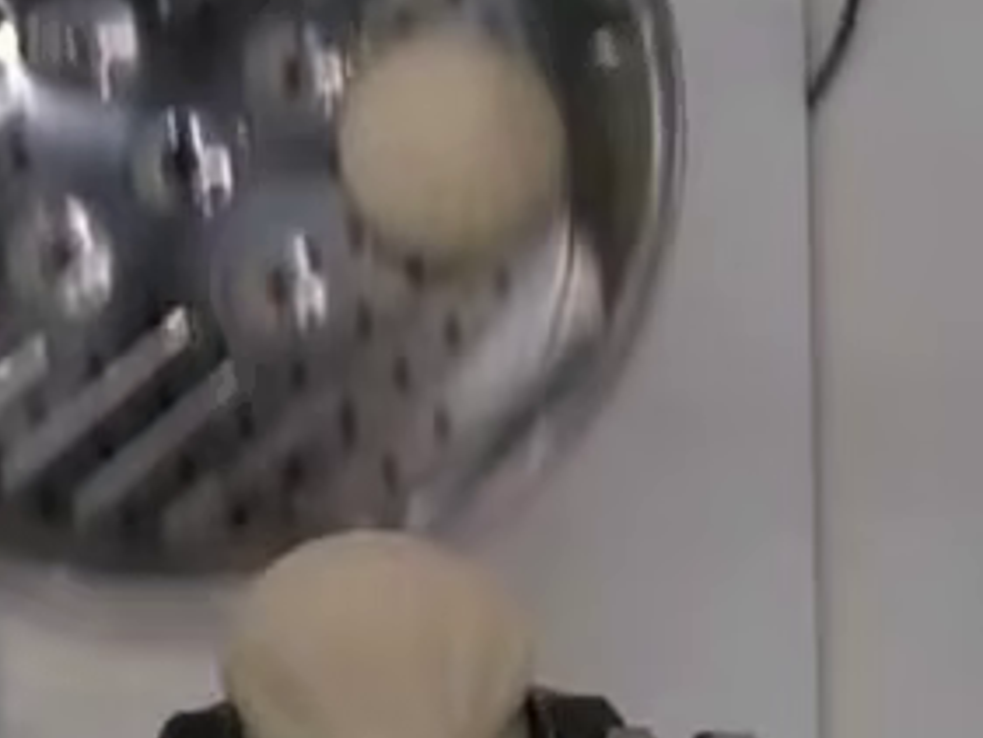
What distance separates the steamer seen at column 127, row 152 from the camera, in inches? 15.0 inches
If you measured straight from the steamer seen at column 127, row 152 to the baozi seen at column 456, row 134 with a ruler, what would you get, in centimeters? 10.8 centimeters
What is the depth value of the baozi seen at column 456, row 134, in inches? 14.5 inches
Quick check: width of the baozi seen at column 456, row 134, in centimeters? 7.4 centimeters
